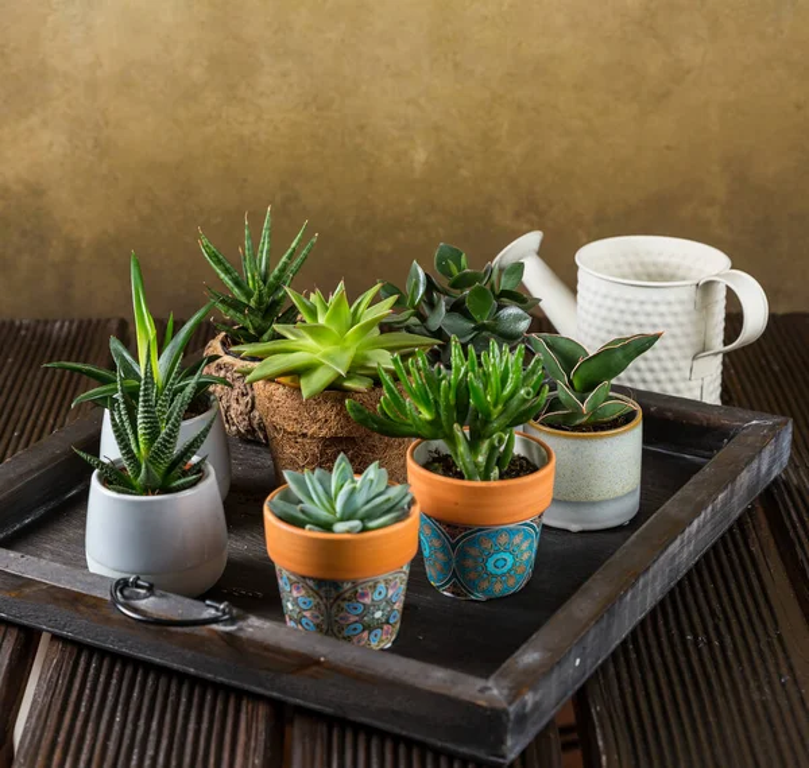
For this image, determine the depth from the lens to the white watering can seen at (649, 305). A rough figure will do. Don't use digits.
one hundred twenty-nine centimetres

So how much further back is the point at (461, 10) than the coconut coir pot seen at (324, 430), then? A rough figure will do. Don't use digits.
fifty-one centimetres

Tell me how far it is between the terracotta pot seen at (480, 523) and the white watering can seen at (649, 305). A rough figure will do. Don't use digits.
twenty-eight centimetres

